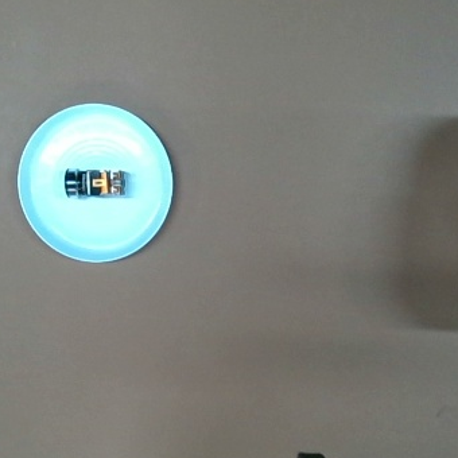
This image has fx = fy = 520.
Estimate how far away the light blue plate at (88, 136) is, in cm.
61.2
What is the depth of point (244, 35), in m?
0.601
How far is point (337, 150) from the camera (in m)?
0.620
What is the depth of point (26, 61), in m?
0.615
